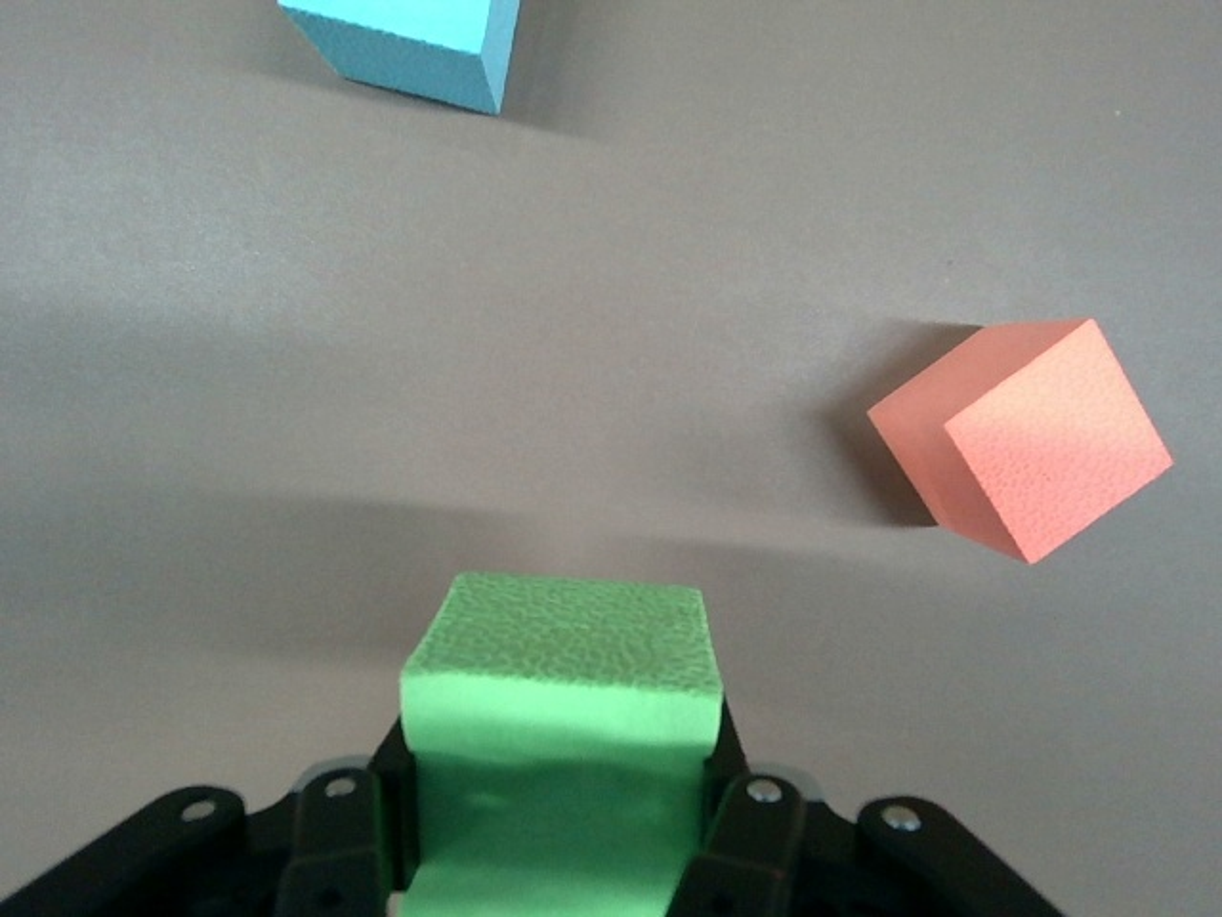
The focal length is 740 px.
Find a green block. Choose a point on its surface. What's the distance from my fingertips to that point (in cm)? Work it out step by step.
Where the fingertips would meet: at (570, 746), depth ≈ 16.4 cm
Green block: at (562, 698), depth ≈ 12.4 cm
Ahead = object depth − fingertip depth = 12.4 − 16.4 = -4.0 cm
Right of the fingertips ≈ 0.1 cm
Down from the fingertips ≈ -2.3 cm
Straight-line distance = √(ahead² + right² + down²) = √((-4.0)² + 0.1² + (-2.3)²) = 4.6 cm
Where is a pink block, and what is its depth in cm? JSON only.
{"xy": [1024, 434], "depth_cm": 23.5}
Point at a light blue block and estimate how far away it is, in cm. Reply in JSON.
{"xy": [434, 48], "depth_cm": 21.8}
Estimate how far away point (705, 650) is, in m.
0.144
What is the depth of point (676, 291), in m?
0.284
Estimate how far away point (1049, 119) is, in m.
0.285
